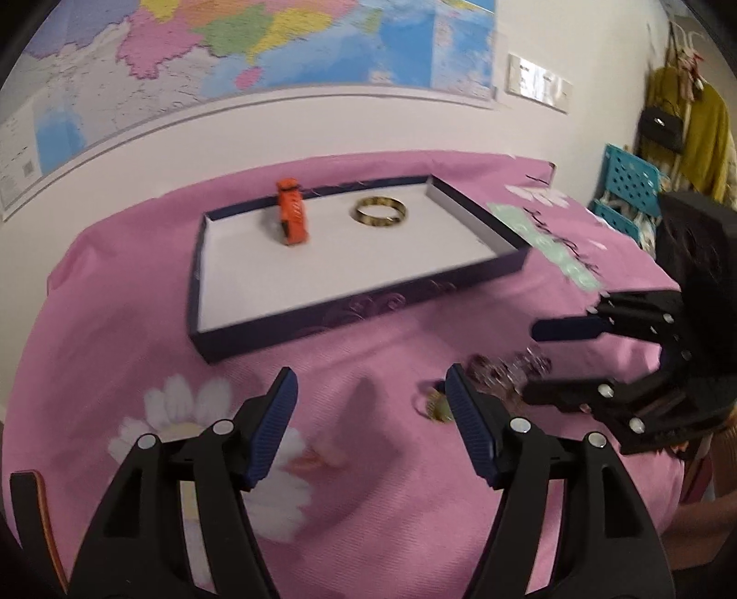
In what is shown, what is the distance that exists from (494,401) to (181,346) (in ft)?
0.68

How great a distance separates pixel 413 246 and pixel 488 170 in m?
0.34

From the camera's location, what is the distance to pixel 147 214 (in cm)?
28.6

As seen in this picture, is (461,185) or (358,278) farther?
(461,185)

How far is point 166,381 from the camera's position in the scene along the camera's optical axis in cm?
15.5

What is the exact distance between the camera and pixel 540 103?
432mm

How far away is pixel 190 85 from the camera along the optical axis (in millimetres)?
226

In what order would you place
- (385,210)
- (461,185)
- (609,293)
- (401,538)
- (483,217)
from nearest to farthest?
(401,538), (609,293), (483,217), (385,210), (461,185)

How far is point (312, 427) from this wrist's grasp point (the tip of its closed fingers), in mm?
53

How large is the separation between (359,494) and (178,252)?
0.30m

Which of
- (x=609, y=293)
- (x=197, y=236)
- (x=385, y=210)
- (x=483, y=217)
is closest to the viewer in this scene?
(x=609, y=293)

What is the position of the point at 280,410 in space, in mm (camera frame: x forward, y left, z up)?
(94, 33, -41)

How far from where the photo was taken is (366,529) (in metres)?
0.10

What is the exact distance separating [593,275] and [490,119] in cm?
35.7

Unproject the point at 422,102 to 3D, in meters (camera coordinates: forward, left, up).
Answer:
(0.370, -0.082, 0.312)

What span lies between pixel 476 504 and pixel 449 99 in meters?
0.52

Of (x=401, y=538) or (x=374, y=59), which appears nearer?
(x=401, y=538)

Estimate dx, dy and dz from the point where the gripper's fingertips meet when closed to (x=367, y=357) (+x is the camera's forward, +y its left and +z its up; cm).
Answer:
(5.4, 0.2, -0.5)

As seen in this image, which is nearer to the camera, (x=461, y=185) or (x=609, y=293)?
(x=609, y=293)

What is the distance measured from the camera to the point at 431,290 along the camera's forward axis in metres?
0.21

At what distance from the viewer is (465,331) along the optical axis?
0.666 feet

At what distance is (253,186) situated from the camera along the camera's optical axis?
1.111ft

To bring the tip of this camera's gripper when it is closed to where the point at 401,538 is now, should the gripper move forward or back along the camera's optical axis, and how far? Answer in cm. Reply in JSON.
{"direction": "back", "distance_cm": 3.0}

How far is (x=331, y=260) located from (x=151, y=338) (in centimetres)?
17.6

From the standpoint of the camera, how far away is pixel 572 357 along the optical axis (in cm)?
18.3

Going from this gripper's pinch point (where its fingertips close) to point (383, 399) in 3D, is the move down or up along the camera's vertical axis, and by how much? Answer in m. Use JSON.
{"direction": "down", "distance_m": 0.026}

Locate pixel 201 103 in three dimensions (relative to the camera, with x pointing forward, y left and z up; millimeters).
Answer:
(250, 217, 249)
